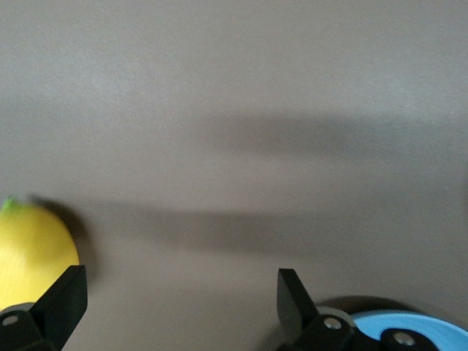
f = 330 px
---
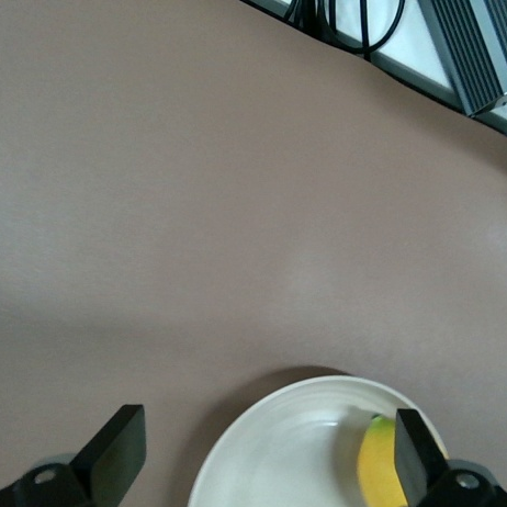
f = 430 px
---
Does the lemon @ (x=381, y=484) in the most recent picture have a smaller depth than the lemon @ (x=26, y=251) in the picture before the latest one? Nope
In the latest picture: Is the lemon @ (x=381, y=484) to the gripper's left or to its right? Right
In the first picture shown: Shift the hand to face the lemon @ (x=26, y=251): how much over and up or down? 0.091 metres left, then 0.009 metres up
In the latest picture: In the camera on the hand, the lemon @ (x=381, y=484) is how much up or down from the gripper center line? 0.092 metres down
